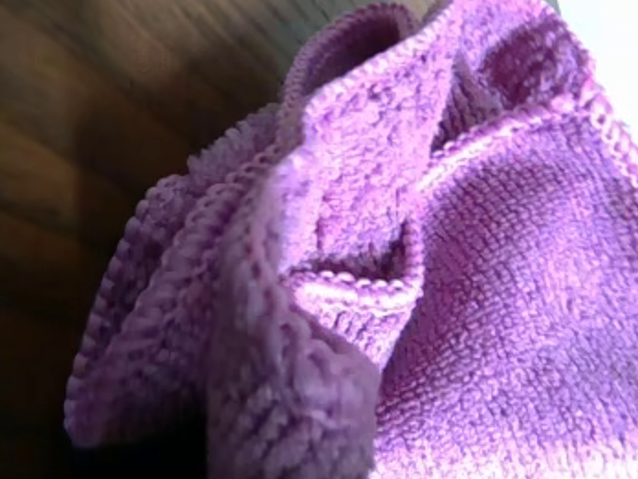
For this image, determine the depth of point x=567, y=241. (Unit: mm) I'd say 91 millimeters.
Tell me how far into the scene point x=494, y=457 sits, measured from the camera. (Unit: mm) It's about 87 millimeters away.
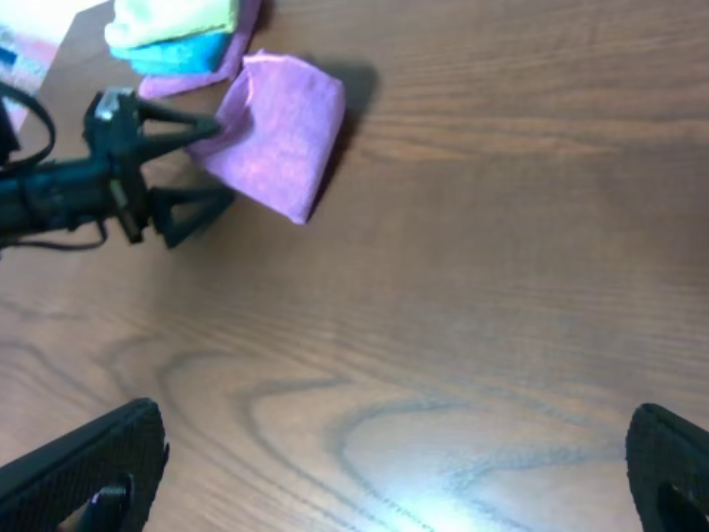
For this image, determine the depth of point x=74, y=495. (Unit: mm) I'd say 74 millimeters.
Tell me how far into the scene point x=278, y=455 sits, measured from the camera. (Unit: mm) It's about 363 millimeters away.
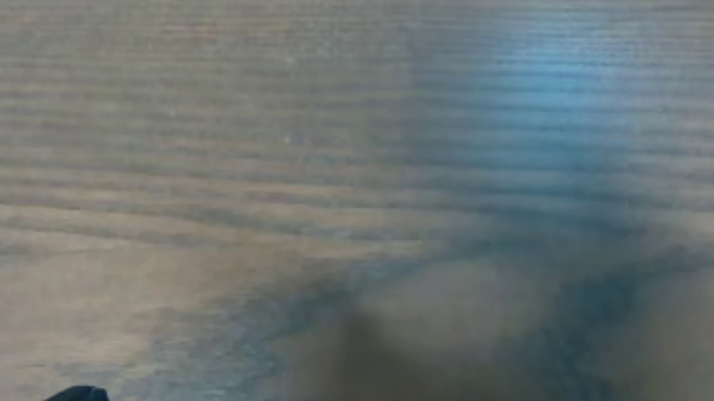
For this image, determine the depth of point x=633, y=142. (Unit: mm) I'd say 211 millimeters.
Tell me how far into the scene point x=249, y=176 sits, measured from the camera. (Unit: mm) It's about 221 millimeters away.
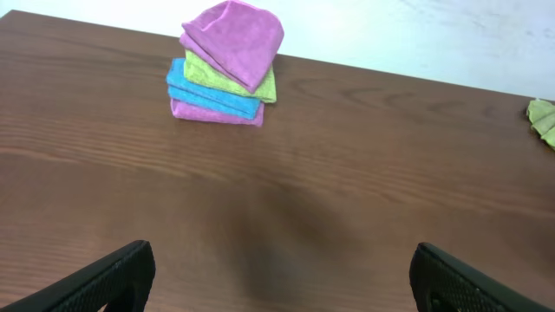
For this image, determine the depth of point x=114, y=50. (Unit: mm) I'd say 556 millimeters.
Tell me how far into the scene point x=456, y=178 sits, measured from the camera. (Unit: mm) It's about 500 millimeters away.
